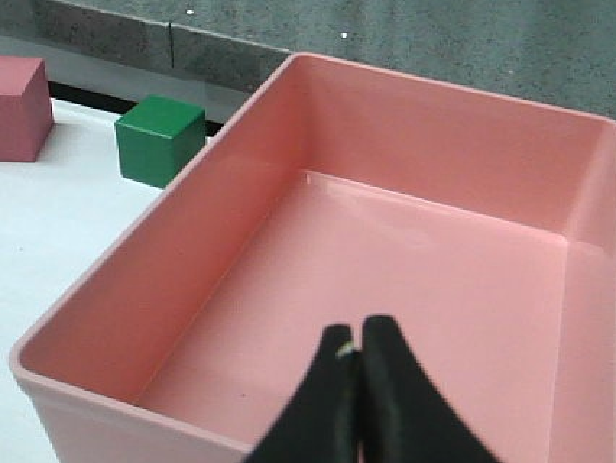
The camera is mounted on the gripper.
Query: Depth of the surface at (191, 311) from the viewer?
Result: Looking through the camera, the surface at (191, 311) is about 43.3 cm away.
Query: Where along the depth axis is the surface at (145, 139), counting from the camera?
Result: From the lens, the surface at (145, 139) is about 52.4 cm away.
Query: what is distance of the surface at (250, 113) to the camera
Result: By my estimate, the surface at (250, 113) is 45.3 cm from the camera.
Query: Guess how far the surface at (599, 38) is from the lens.
Result: The camera is separated from the surface at (599, 38) by 60.1 cm.
